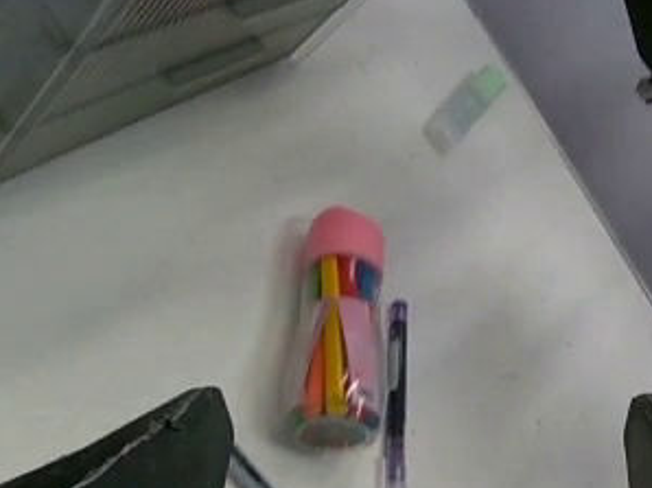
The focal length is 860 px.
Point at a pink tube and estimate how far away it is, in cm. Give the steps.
Location: (338, 329)
Endpoints: (294, 327), (381, 327)
Apparent size = 381 − 294 = 87 px
Real size ≈ 4.3 cm
Depth = focal length × real size ÷ apparent size = 860 × 4.3 ÷ 87 = 42.5 cm
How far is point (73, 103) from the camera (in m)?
0.30
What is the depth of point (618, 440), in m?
0.62
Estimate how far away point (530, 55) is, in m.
0.79
